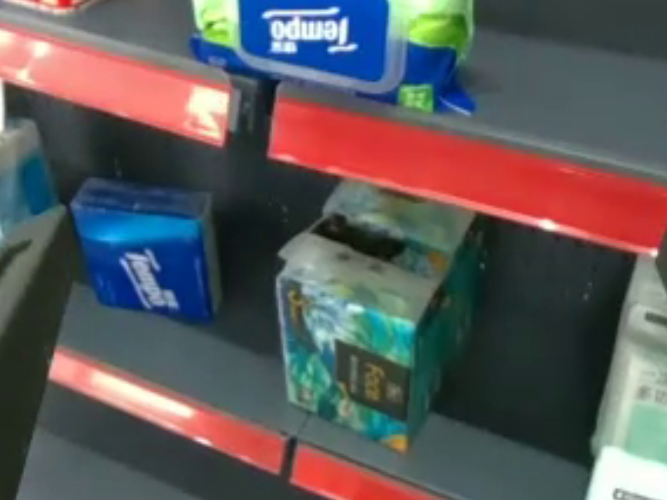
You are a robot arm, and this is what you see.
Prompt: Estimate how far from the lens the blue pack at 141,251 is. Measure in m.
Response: 0.835 m

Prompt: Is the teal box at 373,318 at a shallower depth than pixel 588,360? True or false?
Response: True

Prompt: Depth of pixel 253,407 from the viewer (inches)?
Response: 31.8 in

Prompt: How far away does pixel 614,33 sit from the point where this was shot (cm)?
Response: 56.1 cm

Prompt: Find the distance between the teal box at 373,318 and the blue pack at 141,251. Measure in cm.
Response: 31.1 cm

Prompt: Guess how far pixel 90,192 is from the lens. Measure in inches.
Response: 32.9 in

